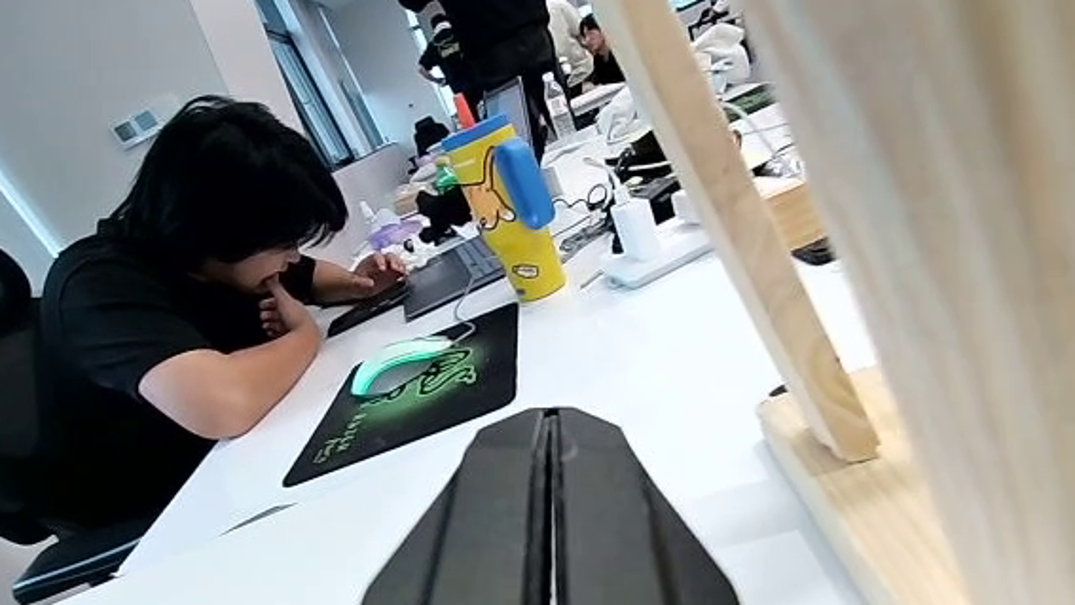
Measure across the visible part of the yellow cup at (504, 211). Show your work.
Real size ≈ 20.9 cm
Endpoints: (475, 127), (536, 298)
Size in pixels = √((536 − 475)² + (298 − 127)²) = 182 px
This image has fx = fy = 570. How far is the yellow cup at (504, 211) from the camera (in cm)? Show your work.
Depth = focal length × real size / size in pixels = 570 × 20.9 / 182 = 65.5 cm
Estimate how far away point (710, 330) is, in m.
0.475
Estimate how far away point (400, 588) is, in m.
0.063
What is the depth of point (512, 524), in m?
0.068
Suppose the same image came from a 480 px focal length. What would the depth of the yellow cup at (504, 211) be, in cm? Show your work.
Depth = focal length × real size / size in pixels = 480 × 20.9 / 182 = 55.1 cm
